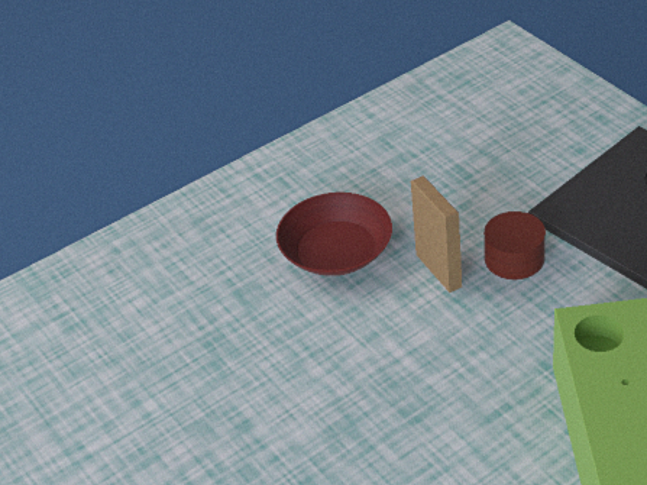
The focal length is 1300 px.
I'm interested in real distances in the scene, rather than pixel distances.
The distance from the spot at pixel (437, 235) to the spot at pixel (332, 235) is 10 cm.
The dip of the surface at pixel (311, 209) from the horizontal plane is 54°.
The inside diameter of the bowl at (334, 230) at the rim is 8 cm.
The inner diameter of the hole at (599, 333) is 3 cm.
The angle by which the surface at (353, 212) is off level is 50°.
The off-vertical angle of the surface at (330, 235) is 90°.
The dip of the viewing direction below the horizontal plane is 43°.
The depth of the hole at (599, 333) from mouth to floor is 2 cm.
